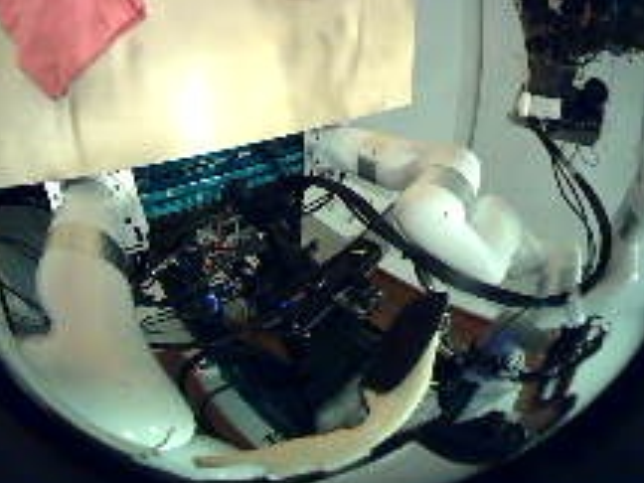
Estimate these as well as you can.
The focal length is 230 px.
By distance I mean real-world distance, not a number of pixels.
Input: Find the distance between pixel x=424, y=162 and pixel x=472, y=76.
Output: Approx. 0.841 m
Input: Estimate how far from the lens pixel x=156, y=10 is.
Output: Approx. 0.115 m
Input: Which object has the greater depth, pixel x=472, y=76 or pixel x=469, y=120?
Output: Pixel x=469, y=120
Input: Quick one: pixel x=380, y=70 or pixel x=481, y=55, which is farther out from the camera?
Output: Pixel x=481, y=55
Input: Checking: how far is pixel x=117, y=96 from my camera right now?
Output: Approx. 0.159 m
